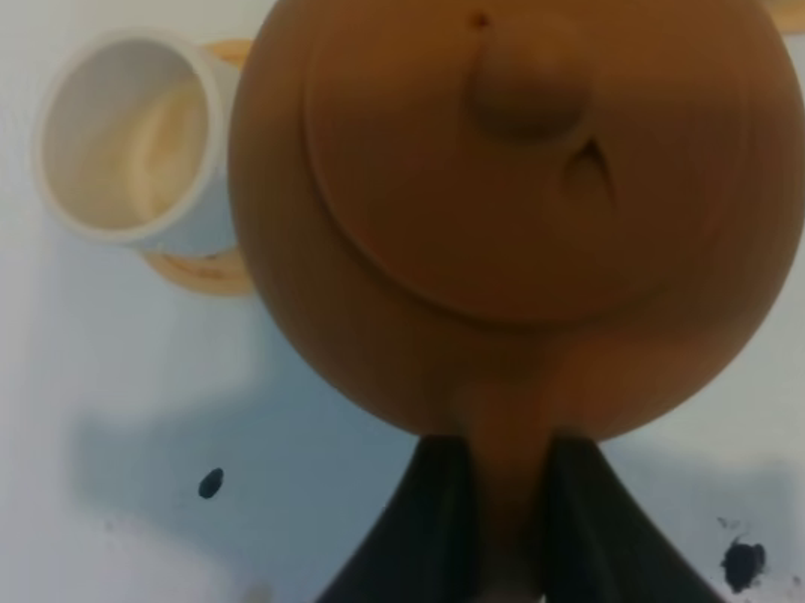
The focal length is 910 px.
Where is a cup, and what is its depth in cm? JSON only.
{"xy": [136, 113], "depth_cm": 25.4}
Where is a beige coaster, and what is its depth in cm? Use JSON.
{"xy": [218, 272], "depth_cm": 25.8}
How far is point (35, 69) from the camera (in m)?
0.292
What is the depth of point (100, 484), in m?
0.267
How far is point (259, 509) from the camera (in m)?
0.251
